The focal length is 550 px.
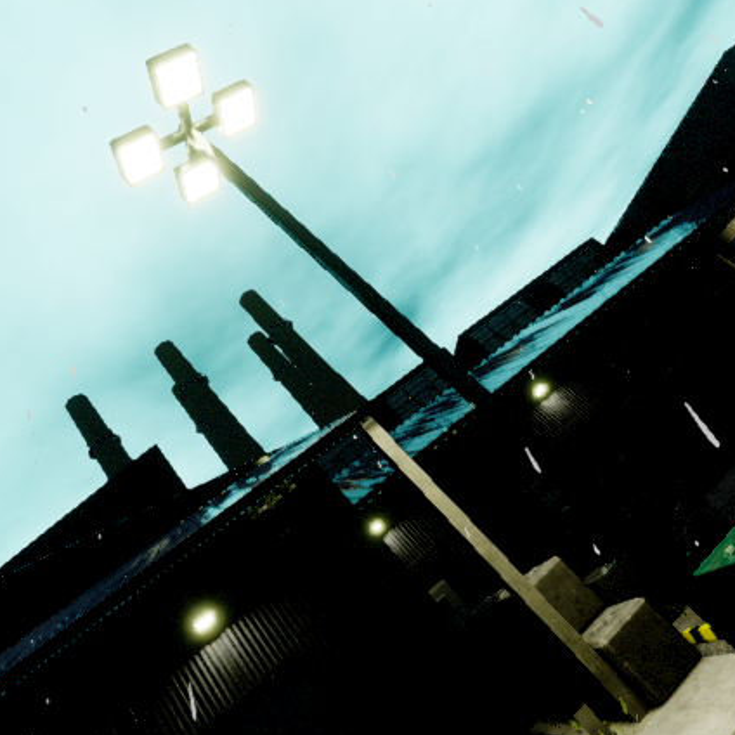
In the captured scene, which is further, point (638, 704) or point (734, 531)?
point (638, 704)

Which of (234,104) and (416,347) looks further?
(234,104)

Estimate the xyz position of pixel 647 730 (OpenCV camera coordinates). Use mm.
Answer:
(3431, 4530, 7460)

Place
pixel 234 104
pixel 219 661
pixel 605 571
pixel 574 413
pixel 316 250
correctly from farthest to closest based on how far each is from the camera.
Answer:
pixel 574 413
pixel 219 661
pixel 605 571
pixel 234 104
pixel 316 250

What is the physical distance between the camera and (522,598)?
8449 mm

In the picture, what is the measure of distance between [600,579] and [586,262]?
26.0 metres

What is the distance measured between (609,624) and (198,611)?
9309 mm

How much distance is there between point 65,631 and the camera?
24.2ft

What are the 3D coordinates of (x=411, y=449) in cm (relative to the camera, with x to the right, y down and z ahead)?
(121, 243, 1692)

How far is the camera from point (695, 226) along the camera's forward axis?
21921mm

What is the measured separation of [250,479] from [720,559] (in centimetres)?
847

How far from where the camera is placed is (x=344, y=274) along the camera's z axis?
7021mm

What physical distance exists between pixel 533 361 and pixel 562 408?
729 cm

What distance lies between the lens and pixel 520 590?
8.50 metres

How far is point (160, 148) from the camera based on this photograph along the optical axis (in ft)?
26.6

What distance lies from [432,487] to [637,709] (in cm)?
383

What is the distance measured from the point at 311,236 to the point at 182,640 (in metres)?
10.6

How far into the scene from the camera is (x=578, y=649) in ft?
26.8

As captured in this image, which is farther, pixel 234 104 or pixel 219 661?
pixel 219 661

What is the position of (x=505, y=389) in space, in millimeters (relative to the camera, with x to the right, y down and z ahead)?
(3969, 611, 17178)

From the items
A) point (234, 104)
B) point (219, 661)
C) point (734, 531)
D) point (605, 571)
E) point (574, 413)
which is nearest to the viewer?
point (734, 531)

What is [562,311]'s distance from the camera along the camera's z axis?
2367 centimetres

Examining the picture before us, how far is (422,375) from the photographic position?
92.2 feet
